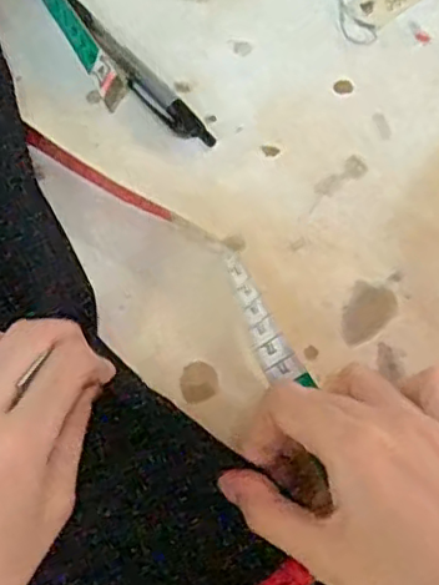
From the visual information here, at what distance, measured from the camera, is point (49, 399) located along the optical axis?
10.60 inches

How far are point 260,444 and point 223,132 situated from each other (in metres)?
0.166

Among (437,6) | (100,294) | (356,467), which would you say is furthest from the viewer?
(437,6)

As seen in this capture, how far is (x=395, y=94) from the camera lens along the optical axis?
40.0 centimetres

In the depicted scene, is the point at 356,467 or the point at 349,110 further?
the point at 349,110

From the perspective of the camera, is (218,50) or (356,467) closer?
(356,467)

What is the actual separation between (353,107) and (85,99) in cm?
13.8

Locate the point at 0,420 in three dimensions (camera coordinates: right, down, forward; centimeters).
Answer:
(-7.7, 4.5, 26.1)

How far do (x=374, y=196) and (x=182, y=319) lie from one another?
0.112m

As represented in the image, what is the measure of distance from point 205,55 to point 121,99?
0.169 feet

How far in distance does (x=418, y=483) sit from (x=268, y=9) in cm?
27.1

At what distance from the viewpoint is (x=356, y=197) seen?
373 millimetres

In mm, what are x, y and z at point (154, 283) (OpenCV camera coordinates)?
(-30, -4, 348)

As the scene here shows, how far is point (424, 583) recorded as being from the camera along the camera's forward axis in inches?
9.64

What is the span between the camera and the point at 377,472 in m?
0.255

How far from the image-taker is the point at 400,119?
0.394m

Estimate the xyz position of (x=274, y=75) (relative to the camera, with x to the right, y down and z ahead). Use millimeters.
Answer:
(28, -113, 399)

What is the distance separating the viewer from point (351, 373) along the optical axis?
0.307 meters

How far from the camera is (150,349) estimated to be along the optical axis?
0.339 metres

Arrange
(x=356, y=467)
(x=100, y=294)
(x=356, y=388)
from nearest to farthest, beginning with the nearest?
(x=356, y=467) → (x=356, y=388) → (x=100, y=294)

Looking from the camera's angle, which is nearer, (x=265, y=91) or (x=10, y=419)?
(x=10, y=419)

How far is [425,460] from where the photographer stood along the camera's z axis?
26.1 cm

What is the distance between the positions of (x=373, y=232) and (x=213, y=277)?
0.080 m
